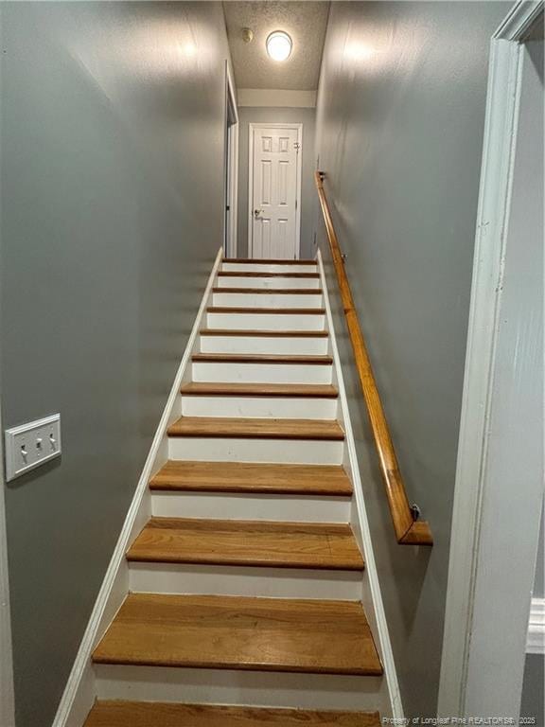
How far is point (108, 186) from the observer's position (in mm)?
1188

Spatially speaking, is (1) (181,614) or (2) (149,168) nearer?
(1) (181,614)

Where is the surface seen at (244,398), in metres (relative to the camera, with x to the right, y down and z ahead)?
(-0.16, 0.20, 2.03)

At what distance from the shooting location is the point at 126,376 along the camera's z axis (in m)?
1.37

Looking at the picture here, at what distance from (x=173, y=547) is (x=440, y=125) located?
1.62m

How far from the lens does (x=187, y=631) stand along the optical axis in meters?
1.23

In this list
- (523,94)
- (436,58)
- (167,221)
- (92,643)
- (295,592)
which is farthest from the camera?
(167,221)

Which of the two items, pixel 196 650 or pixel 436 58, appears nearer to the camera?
pixel 436 58

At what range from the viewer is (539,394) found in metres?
0.64

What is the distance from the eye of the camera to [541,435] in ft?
2.15

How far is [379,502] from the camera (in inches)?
49.1

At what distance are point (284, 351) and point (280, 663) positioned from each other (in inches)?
66.7

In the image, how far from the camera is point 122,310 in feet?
4.34

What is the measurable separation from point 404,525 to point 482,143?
2.82 ft

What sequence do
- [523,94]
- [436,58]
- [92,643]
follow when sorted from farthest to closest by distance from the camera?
[92,643], [436,58], [523,94]

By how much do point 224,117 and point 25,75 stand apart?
3269 mm

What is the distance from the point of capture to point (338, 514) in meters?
1.58

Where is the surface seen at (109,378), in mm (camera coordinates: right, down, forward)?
(-570, 51, 1233)

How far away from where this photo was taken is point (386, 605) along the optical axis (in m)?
1.15

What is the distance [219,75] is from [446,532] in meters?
3.94

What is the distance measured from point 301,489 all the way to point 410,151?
1.32 m

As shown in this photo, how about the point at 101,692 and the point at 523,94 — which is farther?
the point at 101,692

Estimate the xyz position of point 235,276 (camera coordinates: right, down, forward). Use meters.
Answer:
(-0.35, -0.80, 3.27)
